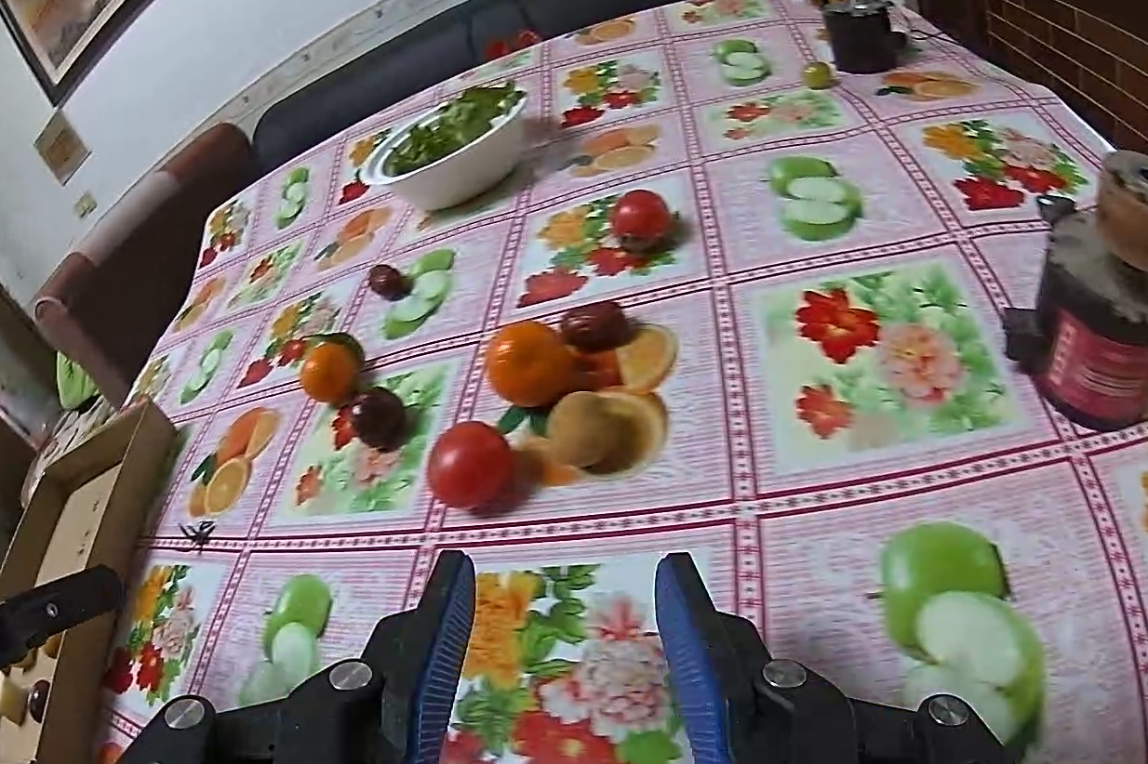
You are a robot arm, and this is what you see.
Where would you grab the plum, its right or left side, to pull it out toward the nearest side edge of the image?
Left.
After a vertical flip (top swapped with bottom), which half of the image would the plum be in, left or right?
Left.
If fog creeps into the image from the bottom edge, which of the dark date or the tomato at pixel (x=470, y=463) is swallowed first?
The tomato.
